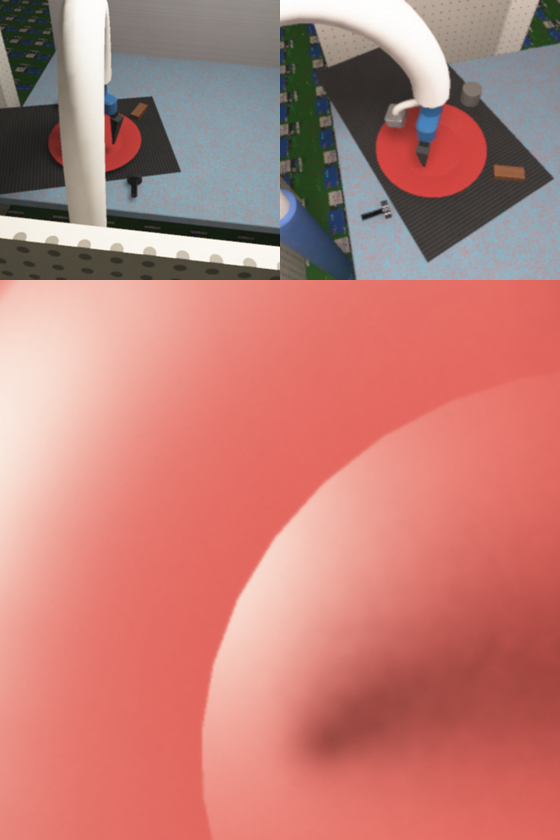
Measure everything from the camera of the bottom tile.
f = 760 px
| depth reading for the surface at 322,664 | 14.3 centimeters. |
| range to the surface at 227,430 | 13.3 centimeters. |
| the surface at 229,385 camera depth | 13.1 centimeters. |
